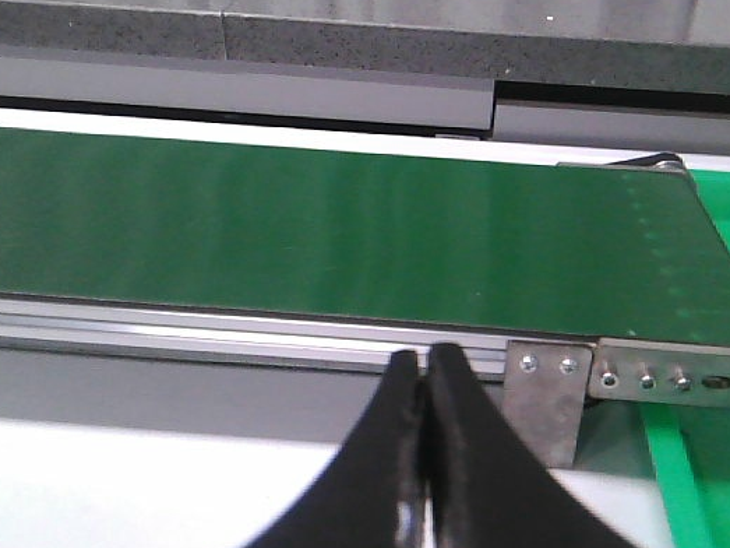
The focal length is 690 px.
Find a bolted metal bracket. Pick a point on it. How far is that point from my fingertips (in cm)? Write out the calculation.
Where the fingertips would meet: pixel (438, 400), depth: about 11.7 cm
Bolted metal bracket: pixel (547, 373), depth: about 27.5 cm
Ahead = object depth - fingertip depth = 27.5 - 11.7 = 15.8 cm
Right of the fingertips: about 4.8 cm
Down from the fingertips: about 3.3 cm
Distance = sqrt(ahead^2 + right^2 + down^2) = sqrt(15.8^2 + 4.8^2 + 3.3^2) = 16.8 cm
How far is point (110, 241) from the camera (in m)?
0.311
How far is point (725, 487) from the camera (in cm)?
29.5
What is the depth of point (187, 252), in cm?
30.6
